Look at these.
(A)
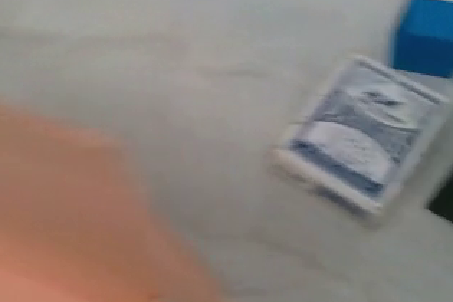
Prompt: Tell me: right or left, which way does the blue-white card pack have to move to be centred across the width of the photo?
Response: left

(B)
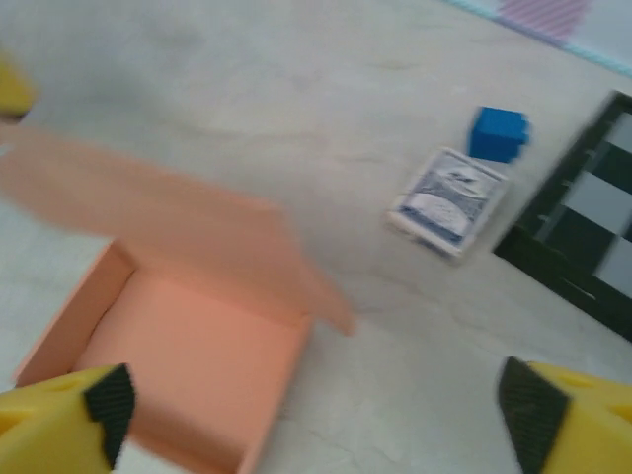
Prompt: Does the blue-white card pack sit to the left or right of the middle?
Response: right

